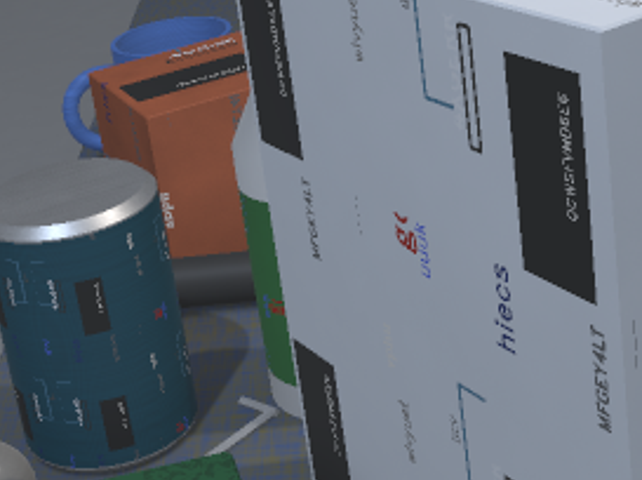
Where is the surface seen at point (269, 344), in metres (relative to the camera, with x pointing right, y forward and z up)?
(-0.021, 0.605, -0.043)

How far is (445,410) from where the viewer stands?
0.444m

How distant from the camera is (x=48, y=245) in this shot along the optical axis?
1.774 ft

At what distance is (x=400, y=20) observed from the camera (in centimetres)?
39.2

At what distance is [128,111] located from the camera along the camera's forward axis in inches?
28.90

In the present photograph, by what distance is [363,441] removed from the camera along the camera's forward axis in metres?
0.501

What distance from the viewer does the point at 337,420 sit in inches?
20.20

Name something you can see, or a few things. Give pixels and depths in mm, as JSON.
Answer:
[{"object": "can", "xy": [88, 314], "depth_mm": 554}, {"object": "box", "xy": [551, 276], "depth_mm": 374}]

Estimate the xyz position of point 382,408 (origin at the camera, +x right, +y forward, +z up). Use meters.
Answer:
(0.019, 0.480, -0.054)

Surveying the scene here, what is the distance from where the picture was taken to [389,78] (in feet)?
1.335

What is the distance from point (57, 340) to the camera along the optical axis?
1.832 feet
